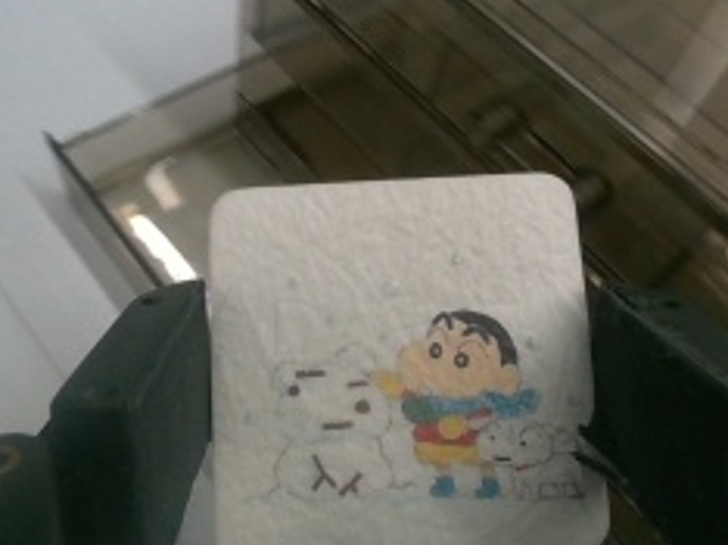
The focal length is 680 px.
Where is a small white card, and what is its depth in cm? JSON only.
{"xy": [399, 319], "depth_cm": 8.8}
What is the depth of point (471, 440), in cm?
8.6
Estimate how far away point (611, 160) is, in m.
0.14
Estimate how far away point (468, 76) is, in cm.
15.9
